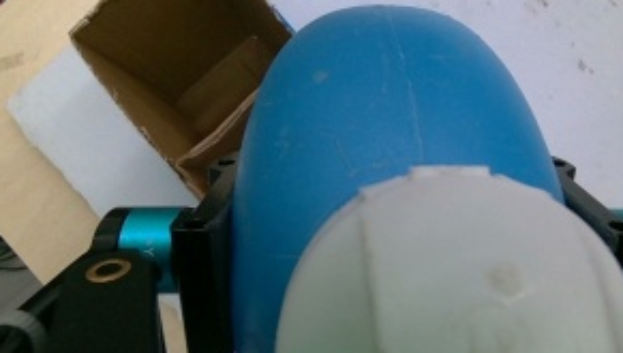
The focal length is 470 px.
Operator: Any idea how far the spot at pixel (596, 163) is from the spot at pixel (403, 67), in m? Answer in a sentence.
Robot: The distance separating the spot at pixel (596, 163) and the spot at pixel (403, 67) is roughly 0.378 metres.
Operator: What's the range from the camera to the spot at pixel (403, 67), in m? Answer in a sentence.
Robot: From where the picture was taken, the spot at pixel (403, 67) is about 0.091 metres away.
Operator: distance from camera to the spot at pixel (596, 163), in m? Answer in a sentence.
Robot: In this image, the depth of the spot at pixel (596, 163) is roughly 0.390 metres.
Operator: Tell me the distance from the viewpoint to the spot at pixel (249, 31). (in m) Answer in a sentence.
Robot: From the look of it, the spot at pixel (249, 31) is 0.404 metres from the camera.
Operator: how much farther is the spot at pixel (525, 39) compared to the spot at pixel (80, 313)
(in m) Answer in a sentence.
Robot: Along the viewing axis, the spot at pixel (525, 39) lies beyond the spot at pixel (80, 313) by 0.332 metres.
